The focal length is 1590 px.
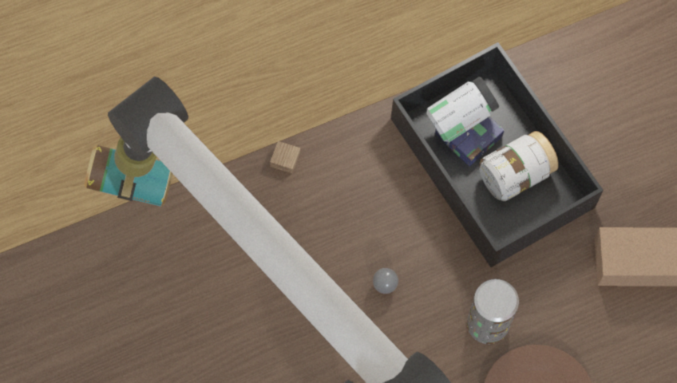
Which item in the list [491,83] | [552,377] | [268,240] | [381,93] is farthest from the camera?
[381,93]

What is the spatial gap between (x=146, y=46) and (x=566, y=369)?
4.523ft

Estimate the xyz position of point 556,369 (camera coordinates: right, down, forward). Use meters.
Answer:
(0.334, 0.272, 2.425)

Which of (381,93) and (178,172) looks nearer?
(178,172)

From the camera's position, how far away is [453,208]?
2.520 m

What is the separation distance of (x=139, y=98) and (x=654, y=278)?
0.877 m

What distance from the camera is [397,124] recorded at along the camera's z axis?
2.571 metres

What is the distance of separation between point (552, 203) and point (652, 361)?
296 mm

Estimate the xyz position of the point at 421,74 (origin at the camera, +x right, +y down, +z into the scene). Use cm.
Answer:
(17.9, -25.1, 340.3)

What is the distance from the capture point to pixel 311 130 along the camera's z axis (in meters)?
2.577

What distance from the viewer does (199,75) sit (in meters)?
3.390

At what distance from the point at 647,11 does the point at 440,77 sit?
402 millimetres

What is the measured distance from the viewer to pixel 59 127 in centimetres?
333.6

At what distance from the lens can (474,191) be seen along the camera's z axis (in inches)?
99.98

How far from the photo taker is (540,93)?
261.2 centimetres

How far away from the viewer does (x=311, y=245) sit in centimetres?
250.2

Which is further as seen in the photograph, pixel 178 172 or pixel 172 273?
pixel 172 273
